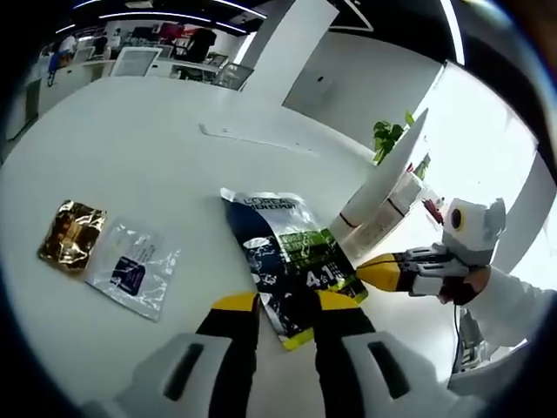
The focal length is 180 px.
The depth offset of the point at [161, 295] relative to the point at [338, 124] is -247 cm.
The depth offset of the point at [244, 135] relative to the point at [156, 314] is 25 cm.
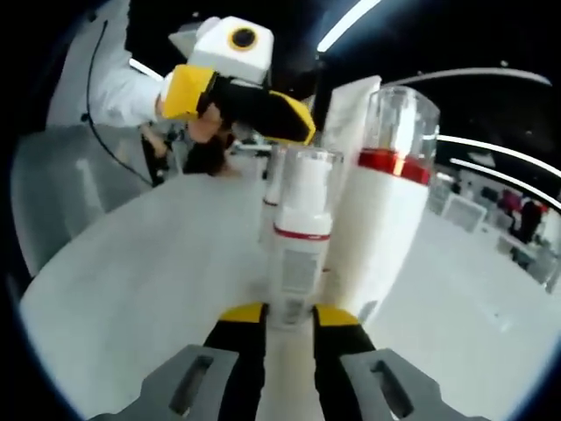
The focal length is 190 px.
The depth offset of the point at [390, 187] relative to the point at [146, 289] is -4 cm.
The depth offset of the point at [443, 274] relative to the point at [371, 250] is 13 cm.
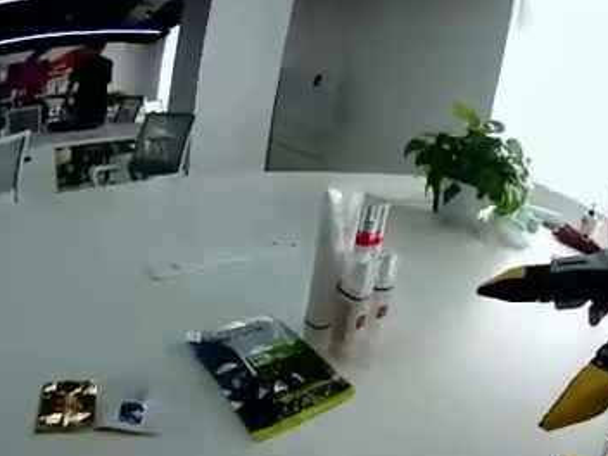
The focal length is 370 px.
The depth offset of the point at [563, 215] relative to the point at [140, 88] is -361 cm.
